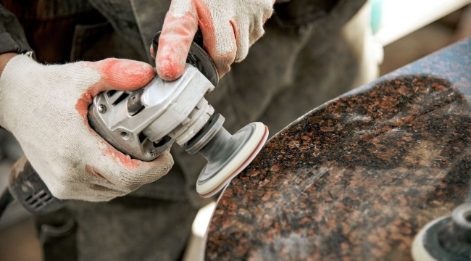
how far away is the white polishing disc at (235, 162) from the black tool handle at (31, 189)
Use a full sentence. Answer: A string stretched from the black tool handle at (31, 189) to the white polishing disc at (235, 162) would measure 31.5 cm.
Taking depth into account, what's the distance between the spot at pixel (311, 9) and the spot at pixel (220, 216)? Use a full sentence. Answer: Going straight from the spot at pixel (311, 9) to the spot at pixel (220, 216) covers 47.5 cm.
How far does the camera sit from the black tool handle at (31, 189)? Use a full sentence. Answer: The range from the camera to the black tool handle at (31, 189) is 75.7 cm.
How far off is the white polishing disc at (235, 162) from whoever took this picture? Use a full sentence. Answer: Looking through the camera, the white polishing disc at (235, 162) is about 58.5 cm away.
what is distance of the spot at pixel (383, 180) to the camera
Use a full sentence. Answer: The spot at pixel (383, 180) appears at a camera distance of 56.5 cm.
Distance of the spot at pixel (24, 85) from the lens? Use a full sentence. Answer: Looking through the camera, the spot at pixel (24, 85) is about 66.4 cm away.
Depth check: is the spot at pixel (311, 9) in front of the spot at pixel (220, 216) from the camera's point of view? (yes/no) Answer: No
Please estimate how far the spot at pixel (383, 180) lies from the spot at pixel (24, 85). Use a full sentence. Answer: The spot at pixel (383, 180) and the spot at pixel (24, 85) sit about 40.1 cm from each other.
